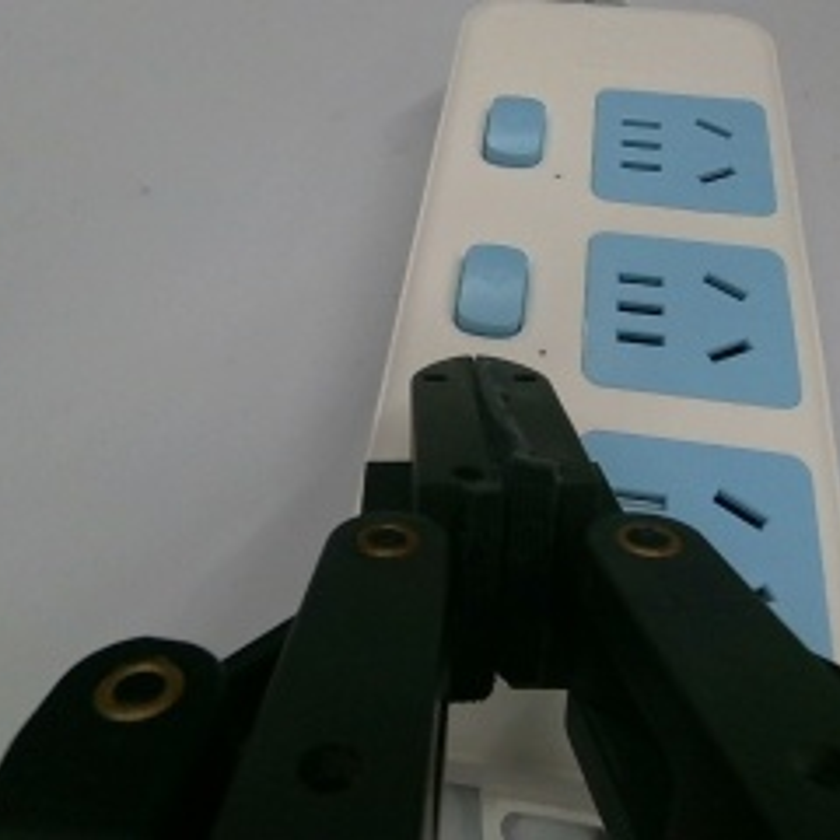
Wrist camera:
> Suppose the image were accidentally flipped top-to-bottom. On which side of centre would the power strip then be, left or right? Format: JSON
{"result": "right"}
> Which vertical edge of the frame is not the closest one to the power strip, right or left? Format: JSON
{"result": "left"}
